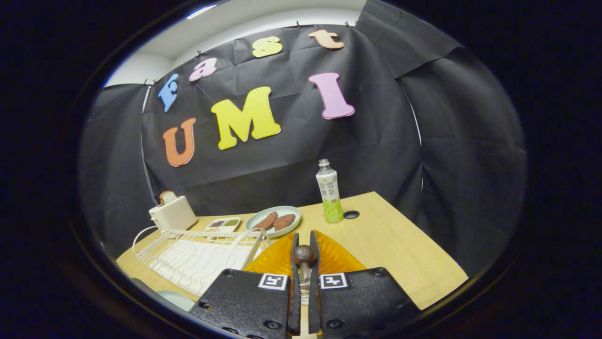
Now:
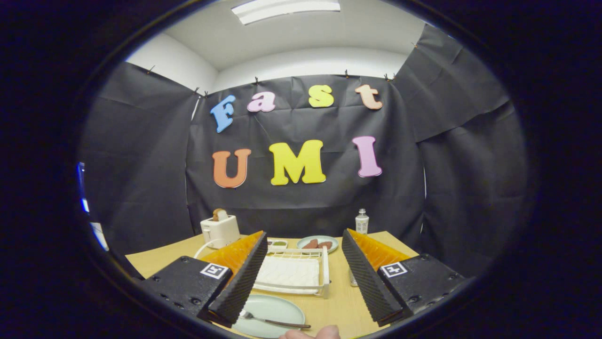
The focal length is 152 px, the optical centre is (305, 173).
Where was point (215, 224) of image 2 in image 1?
[158, 210]
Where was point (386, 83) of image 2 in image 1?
[347, 28]
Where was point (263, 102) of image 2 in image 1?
[204, 69]
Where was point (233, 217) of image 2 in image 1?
[181, 198]
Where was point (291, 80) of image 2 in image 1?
[234, 42]
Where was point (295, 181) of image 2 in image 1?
[244, 138]
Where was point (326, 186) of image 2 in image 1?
[283, 138]
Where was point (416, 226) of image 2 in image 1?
[415, 181]
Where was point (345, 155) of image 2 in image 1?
[302, 96]
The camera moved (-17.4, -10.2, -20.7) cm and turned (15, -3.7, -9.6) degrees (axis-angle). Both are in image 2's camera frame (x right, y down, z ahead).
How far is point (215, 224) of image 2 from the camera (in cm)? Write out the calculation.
In image 1: (158, 210)
Lens distortion: too large to triangulate
Depth ~ 56.0 cm
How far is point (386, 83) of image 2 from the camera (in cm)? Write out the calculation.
In image 1: (347, 28)
Lens distortion: too large to triangulate
Depth ~ 97.2 cm
